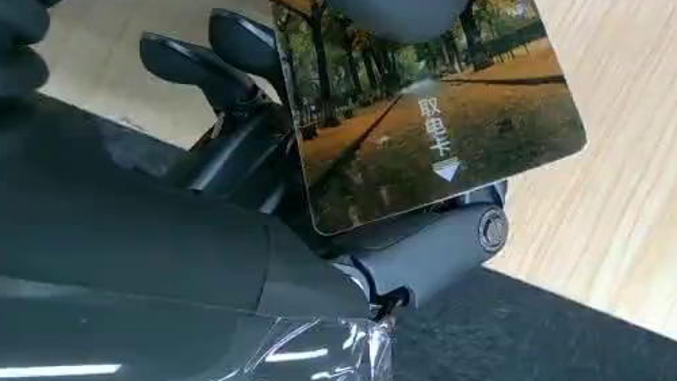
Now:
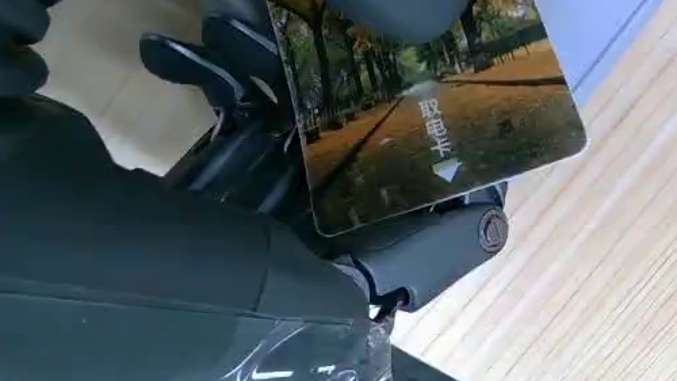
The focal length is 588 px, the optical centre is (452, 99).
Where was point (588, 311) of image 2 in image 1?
hidden
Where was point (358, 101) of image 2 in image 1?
moved
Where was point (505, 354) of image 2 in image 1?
hidden
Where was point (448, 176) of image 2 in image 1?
moved
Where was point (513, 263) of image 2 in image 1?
hidden
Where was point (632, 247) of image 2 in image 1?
hidden
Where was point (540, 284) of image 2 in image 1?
hidden
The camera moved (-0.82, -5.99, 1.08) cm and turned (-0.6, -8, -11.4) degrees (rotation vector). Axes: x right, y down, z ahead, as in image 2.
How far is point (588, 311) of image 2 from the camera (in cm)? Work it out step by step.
Match in image 1: hidden, so can't triangulate
Depth ≈ 20.5 cm
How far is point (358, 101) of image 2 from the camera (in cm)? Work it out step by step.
Match in image 1: it moved, so can't triangulate
Depth ≈ 12.4 cm
